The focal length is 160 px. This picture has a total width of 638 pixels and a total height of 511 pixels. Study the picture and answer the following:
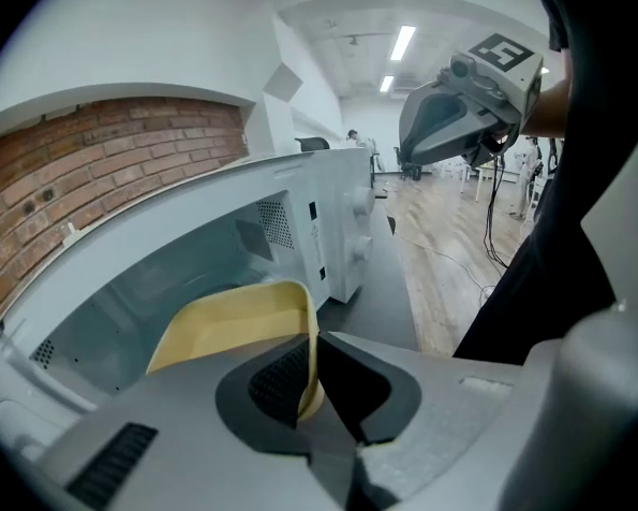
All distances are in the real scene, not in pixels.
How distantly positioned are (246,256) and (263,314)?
21.9 centimetres

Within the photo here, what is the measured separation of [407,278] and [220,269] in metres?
1.397

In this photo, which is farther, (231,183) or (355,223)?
(355,223)

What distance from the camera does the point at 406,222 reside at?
214.6cm

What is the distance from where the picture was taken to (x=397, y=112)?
3571 mm

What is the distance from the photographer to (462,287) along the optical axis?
1.096 meters

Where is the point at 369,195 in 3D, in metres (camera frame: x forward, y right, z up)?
(0.201, 0.067, 0.078)

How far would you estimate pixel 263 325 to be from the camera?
0.156 meters

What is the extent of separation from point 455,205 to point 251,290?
3622mm

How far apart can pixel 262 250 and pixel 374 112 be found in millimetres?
5901

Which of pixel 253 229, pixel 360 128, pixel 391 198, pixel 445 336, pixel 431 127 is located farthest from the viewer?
pixel 360 128

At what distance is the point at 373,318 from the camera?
265 mm

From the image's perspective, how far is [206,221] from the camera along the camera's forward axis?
10.7 centimetres

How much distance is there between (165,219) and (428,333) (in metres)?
1.258

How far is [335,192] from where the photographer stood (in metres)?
0.189

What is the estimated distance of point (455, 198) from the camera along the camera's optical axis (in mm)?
2801

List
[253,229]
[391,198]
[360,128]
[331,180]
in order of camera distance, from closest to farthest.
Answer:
[331,180], [253,229], [391,198], [360,128]

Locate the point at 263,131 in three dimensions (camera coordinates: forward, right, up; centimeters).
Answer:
(83.3, -35.1, 78.4)

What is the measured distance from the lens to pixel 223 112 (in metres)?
0.646

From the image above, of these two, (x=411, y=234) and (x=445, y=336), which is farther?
(x=411, y=234)

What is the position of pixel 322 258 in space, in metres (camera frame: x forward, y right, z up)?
(0.236, 0.005, -0.004)

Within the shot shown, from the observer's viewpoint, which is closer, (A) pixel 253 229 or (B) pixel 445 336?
(A) pixel 253 229

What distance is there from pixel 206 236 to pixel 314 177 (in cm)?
28.0
